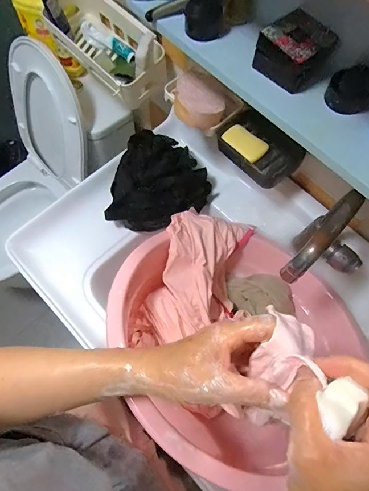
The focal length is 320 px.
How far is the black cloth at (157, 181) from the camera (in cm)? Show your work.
Edge pixels: (174, 139), (136, 232)
Real size ≈ 19.7 cm
Apparent size = √((174 − 136)² + (232 − 139)²) = 100 px
Distance = focal length × real size ÷ apparent size = 320 × 19.7 ÷ 100 = 63.0 cm
